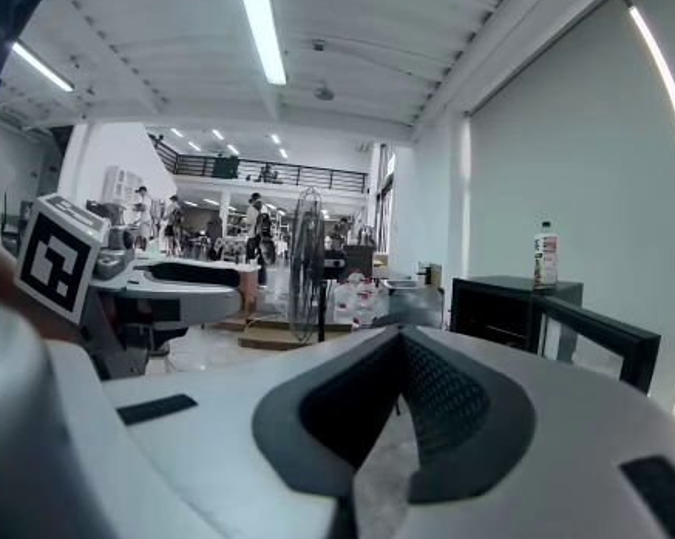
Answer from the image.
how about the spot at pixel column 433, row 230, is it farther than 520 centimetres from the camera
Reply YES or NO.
NO.
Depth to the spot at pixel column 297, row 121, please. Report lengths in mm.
3022 millimetres, roughly.
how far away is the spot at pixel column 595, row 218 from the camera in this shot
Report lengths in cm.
Roughly 69.3 centimetres.
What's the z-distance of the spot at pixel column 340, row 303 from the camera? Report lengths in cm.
The camera is 305.5 centimetres from the spot at pixel column 340, row 303.
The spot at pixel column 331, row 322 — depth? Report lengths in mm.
The camera is 3088 millimetres from the spot at pixel column 331, row 322.
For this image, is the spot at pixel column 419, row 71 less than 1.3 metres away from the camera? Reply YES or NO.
NO.
